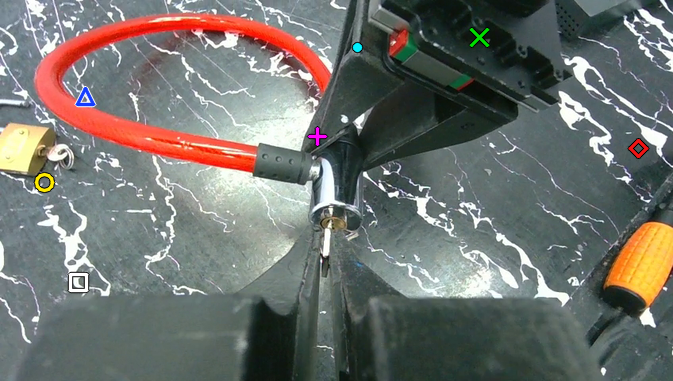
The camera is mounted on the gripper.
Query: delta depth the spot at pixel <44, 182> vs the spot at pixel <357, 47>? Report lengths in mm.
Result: 138
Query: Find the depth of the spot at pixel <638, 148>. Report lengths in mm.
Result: 254
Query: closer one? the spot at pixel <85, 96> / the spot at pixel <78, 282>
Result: spot at pixel <78, 282>
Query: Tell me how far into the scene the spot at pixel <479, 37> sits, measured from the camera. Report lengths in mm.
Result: 109
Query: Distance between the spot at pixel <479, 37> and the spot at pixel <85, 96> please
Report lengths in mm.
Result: 292
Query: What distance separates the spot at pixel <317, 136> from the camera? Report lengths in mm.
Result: 159
